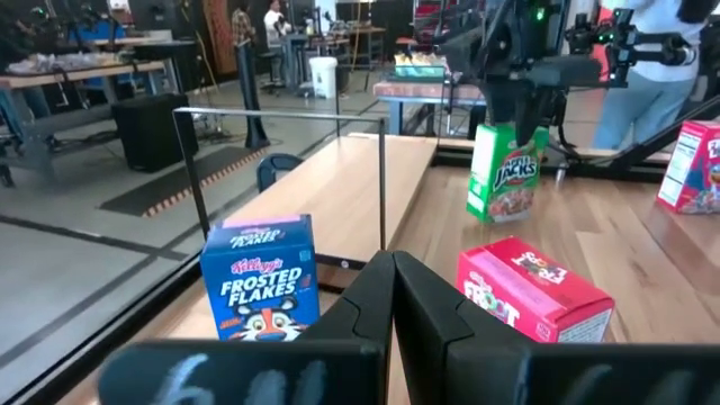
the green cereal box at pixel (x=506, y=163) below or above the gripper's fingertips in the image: Above.
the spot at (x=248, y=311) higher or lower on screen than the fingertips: Lower.
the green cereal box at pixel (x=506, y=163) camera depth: 442 millimeters.
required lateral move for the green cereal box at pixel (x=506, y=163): Right.
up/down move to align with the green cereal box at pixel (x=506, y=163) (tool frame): 48 millimeters down.
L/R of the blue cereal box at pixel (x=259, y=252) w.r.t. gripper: Left.
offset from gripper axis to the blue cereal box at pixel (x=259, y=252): 76 millimeters left, 51 millimeters down.
